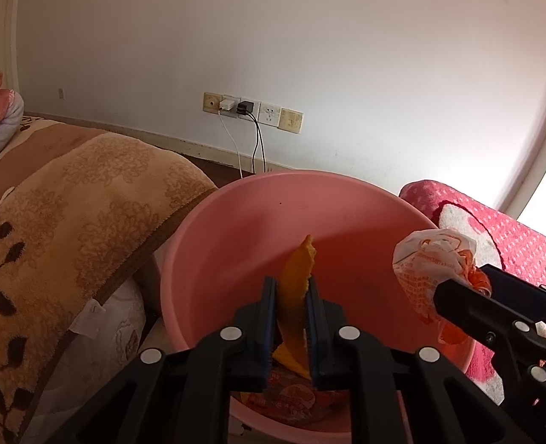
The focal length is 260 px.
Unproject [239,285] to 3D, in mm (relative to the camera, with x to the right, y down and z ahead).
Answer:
(-35, 65, 265)

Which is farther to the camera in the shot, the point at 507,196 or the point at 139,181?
the point at 507,196

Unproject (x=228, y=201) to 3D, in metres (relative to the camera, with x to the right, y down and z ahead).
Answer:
(-0.037, -0.017, 0.212)

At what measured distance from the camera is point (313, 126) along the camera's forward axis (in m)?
0.938

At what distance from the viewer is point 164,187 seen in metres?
0.239

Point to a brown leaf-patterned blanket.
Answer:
(54,233)

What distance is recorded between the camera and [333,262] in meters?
0.283

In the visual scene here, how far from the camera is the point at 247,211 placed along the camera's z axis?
233 millimetres

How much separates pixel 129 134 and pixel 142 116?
16.9 cm

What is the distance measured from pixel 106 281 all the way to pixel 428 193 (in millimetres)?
360

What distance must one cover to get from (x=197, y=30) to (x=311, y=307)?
111.5cm

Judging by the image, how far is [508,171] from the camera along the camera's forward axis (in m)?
0.725

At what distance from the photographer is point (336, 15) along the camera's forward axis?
2.132ft

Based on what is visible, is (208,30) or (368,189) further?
(208,30)

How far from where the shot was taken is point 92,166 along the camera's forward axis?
21.5 cm

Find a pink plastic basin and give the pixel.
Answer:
(246,233)

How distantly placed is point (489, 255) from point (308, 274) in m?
0.264

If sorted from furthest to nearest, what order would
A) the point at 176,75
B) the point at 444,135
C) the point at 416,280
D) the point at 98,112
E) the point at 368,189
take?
the point at 98,112 → the point at 176,75 → the point at 444,135 → the point at 368,189 → the point at 416,280

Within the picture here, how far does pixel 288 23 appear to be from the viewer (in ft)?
2.342

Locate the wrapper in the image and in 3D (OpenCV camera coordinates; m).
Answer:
(433, 272), at (0.078, 0.025, 0.110)
